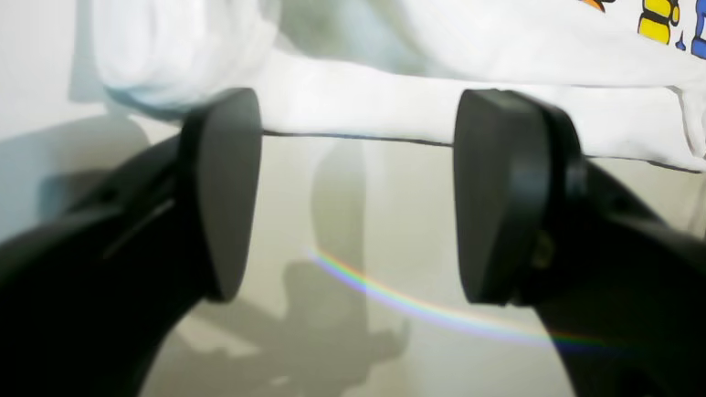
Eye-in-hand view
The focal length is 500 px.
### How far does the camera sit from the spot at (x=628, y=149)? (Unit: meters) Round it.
The camera is 0.34 meters from the spot at (x=628, y=149).

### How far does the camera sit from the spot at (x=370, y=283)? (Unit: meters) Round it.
The camera is 0.21 meters from the spot at (x=370, y=283).

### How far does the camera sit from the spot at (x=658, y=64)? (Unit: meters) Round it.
The camera is 0.34 meters from the spot at (x=658, y=64).

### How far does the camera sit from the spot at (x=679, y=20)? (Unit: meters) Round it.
The camera is 0.39 meters from the spot at (x=679, y=20).

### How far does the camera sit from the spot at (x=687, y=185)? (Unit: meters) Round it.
The camera is 0.45 meters from the spot at (x=687, y=185).

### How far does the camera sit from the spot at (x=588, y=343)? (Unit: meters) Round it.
The camera is 0.08 meters from the spot at (x=588, y=343).

